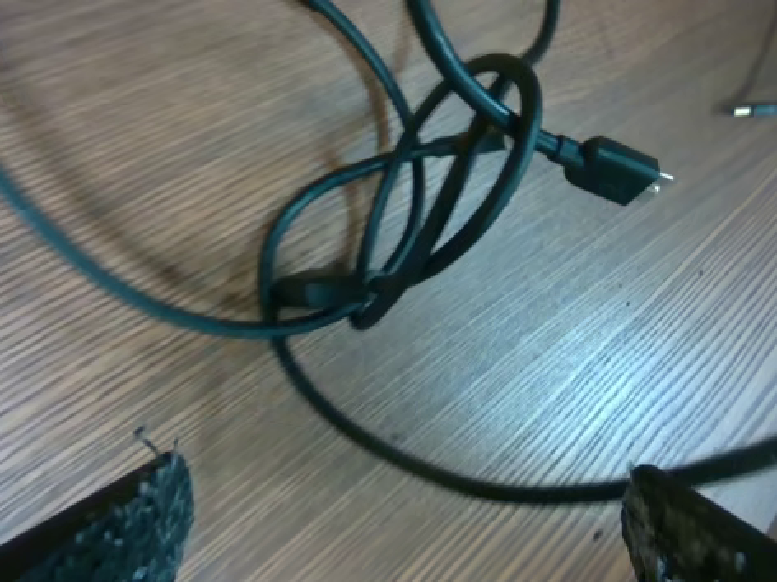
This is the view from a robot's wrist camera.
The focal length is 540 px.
does the tool need to go right to center on the plug at [609, 170]
a: Yes
b: No
-> a
How much up-down offset separates the plug at [609, 170] from the TCP's approach line in the tool frame?
a: up by 41 millimeters
b: down by 41 millimeters
-> a
Range to the plug at [609, 170]?
a: 14 millimeters
b: 140 millimeters
c: 65 millimeters
d: 30 millimeters
-> b
